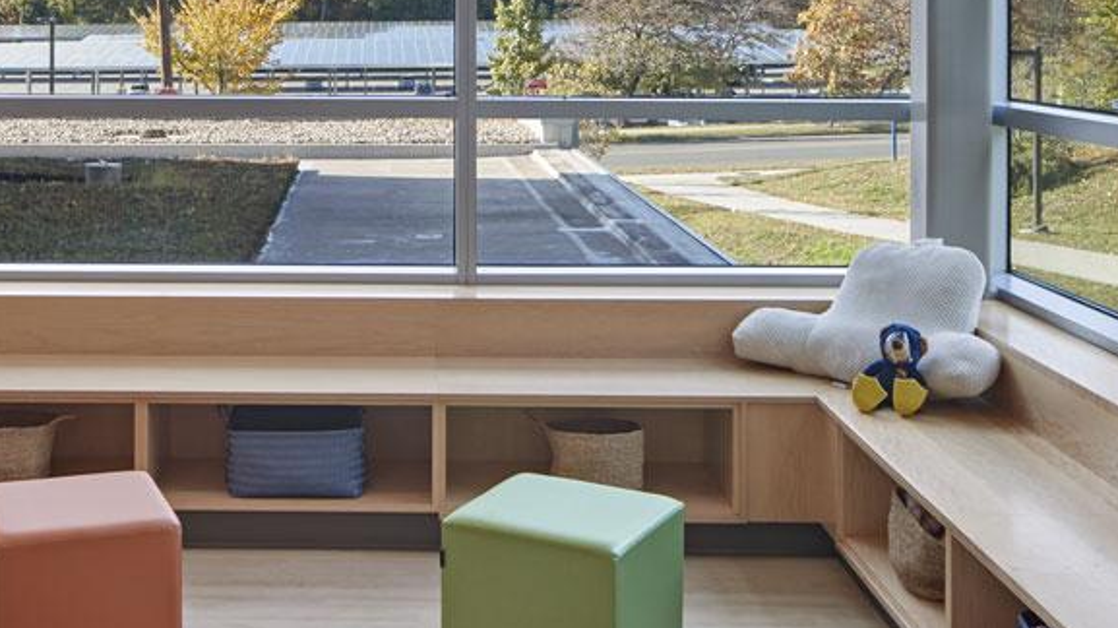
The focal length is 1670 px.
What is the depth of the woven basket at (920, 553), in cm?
405.5
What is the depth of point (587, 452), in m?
4.812
